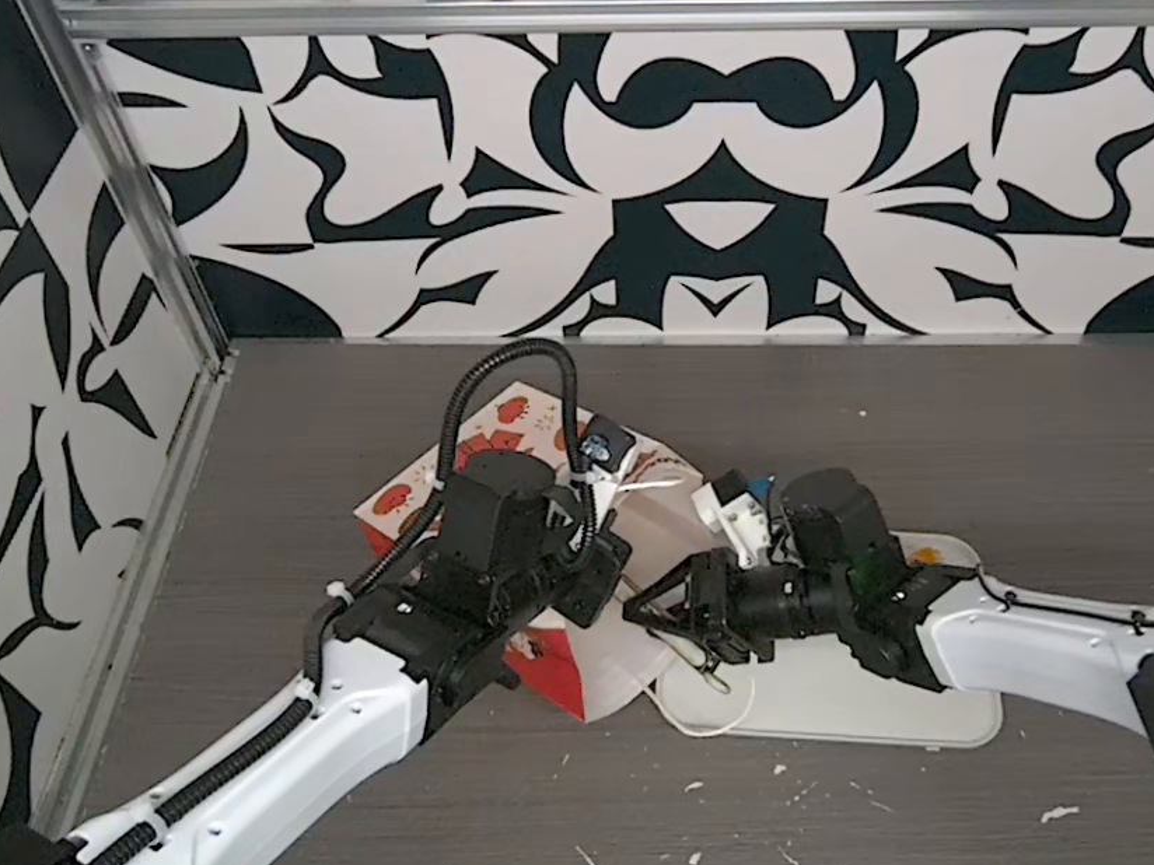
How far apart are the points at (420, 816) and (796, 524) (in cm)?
41.6
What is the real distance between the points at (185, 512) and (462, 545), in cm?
62.6
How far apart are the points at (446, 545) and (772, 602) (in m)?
0.265
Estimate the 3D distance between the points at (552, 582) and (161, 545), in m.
0.590
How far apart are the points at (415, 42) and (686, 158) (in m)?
0.287
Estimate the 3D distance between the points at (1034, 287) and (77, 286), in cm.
101.2
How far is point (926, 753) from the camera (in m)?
0.921
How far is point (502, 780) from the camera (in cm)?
90.0
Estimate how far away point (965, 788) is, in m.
0.898
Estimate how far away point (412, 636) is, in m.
0.592
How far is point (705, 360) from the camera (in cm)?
125.3
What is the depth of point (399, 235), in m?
1.150
